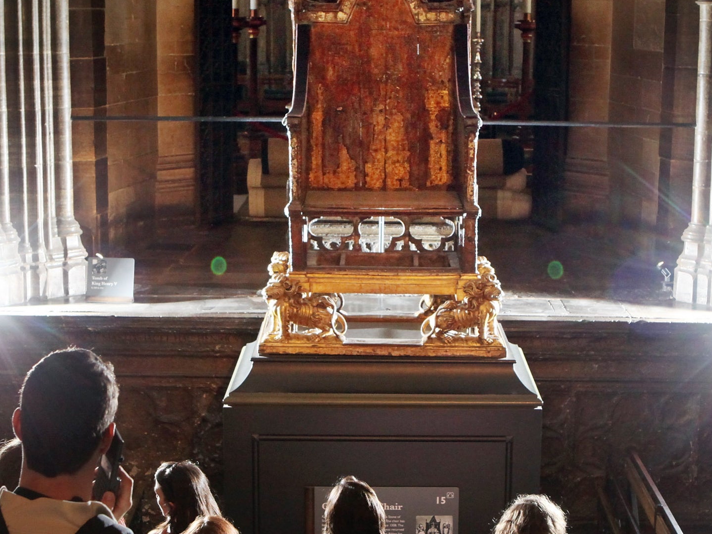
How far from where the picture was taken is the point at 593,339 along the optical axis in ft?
22.1

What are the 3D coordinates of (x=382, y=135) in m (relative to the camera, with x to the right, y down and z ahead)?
(0.13, -0.64, 6.10)

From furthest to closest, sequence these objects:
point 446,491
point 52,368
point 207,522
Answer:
point 446,491, point 207,522, point 52,368

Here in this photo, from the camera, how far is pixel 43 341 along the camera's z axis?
683 cm

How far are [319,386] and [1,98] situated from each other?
2.70 metres

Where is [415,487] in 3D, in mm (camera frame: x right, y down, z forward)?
(255, 938, 5427)

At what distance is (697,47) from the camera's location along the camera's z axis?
771 centimetres

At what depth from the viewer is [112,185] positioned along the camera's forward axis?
8.43 metres

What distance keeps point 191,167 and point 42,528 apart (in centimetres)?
744

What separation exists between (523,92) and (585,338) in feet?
13.0

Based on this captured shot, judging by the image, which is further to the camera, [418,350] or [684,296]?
[684,296]

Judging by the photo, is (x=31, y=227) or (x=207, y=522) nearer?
(x=207, y=522)

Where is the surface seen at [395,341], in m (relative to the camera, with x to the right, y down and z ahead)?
(0.17, 0.33, 5.63)

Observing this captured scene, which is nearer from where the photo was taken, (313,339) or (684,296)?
(313,339)

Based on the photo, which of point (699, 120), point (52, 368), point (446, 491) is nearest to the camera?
point (52, 368)

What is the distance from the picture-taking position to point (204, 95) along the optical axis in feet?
30.8

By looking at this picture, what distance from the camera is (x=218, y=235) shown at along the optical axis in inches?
365

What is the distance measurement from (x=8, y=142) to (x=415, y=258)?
2.64 m

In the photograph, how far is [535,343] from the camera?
678cm

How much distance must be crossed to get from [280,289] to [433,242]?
76 cm

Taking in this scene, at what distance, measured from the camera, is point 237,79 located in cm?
1269

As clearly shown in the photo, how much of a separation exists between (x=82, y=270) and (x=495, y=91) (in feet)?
22.4

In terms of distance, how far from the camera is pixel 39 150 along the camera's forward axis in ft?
23.1
